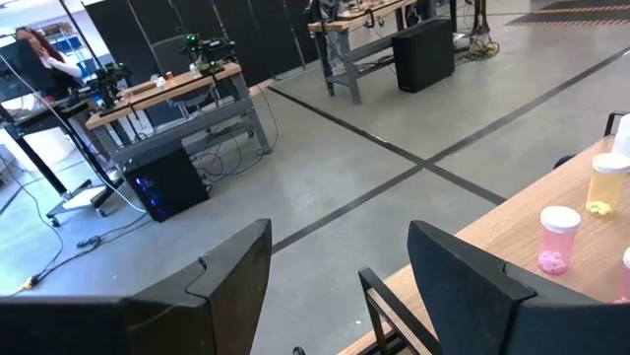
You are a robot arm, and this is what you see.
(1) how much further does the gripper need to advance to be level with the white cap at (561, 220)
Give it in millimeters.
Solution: 137
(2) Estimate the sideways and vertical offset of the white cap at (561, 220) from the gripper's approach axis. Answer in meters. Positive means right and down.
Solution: (+0.191, +0.064)
